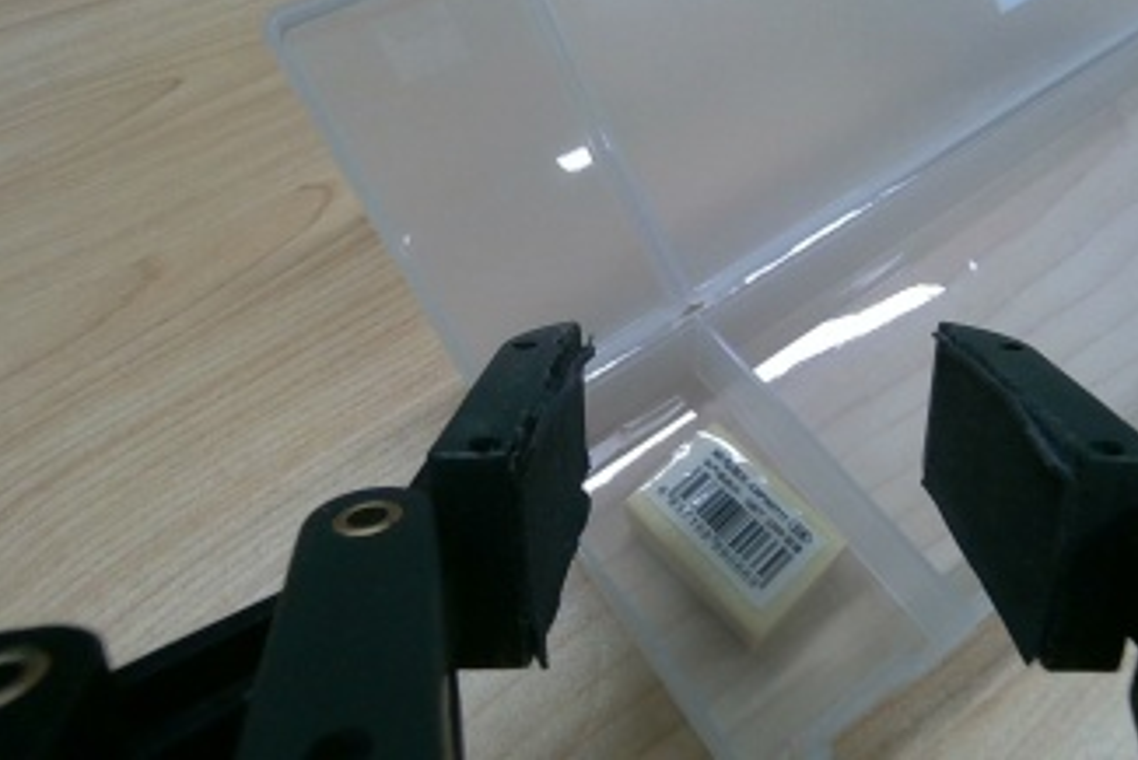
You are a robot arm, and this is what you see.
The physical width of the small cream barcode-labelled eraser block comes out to 3.1 centimeters.
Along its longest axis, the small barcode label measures 2.8 centimeters.
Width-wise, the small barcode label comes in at 1.5 centimeters.
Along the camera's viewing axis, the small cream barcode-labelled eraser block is 12.8 centimeters out.
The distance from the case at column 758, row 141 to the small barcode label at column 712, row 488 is 6.7 centimeters.
